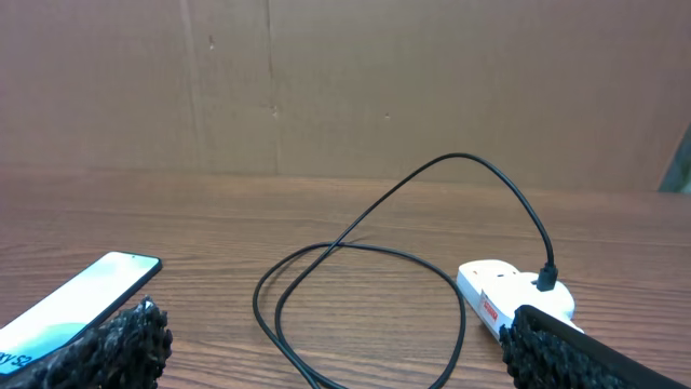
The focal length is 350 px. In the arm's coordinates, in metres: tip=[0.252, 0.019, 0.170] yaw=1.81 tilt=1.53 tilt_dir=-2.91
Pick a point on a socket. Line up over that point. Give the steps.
Socket: pixel (502, 292)
Where the gripper would land: below the image
Offset right in the image ~ 0.138 m
Offset up in the image ~ 0.159 m
Image right, in the arm's axes = (cos(yaw), sin(yaw)) = (cos(1.81), sin(1.81)) = (-0.237, 0.972)
Image up, in the arm's axes = (-sin(yaw), cos(yaw)) = (-0.972, -0.237)
Move = offset right * image right + offset up * image up = 0.138 * (-0.237, 0.972) + 0.159 * (-0.972, -0.237) = (-0.187, 0.096) m
Goal = tip + move = (0.252, 0.019) + (-0.187, 0.096) = (0.065, 0.115) m
Distance to move = sqrt((-0.187)**2 + 0.096**2) = 0.210 m
Lined up before the move (within 0.02 m)? 0.210 >= 0.02, so no
